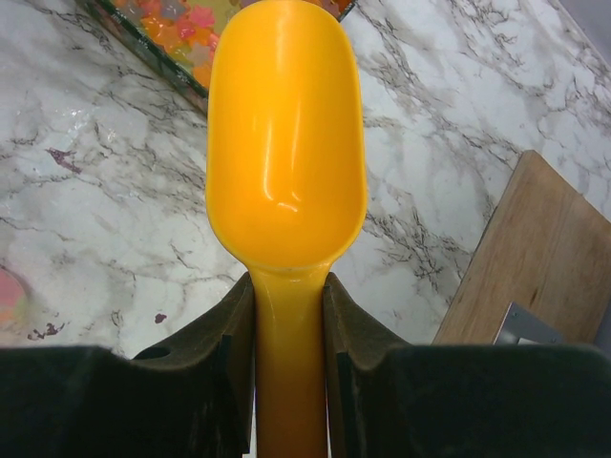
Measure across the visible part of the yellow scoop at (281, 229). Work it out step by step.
Actual span ≈ 5.0 cm
Opposite edges: (214, 229), (359, 229)
Span in pixels = 359 - 214 = 145 px
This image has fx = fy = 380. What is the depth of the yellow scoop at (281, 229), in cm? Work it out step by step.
Distance = focal length × actual span / span in pixels = 380 × 5.0 / 145 = 13.1 cm
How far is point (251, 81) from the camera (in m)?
0.142
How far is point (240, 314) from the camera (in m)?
0.100
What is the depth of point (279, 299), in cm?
12.3
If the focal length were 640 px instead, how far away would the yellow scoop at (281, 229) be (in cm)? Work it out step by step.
Distance = focal length × actual span / span in pixels = 640 × 5.0 / 145 = 22.1 cm
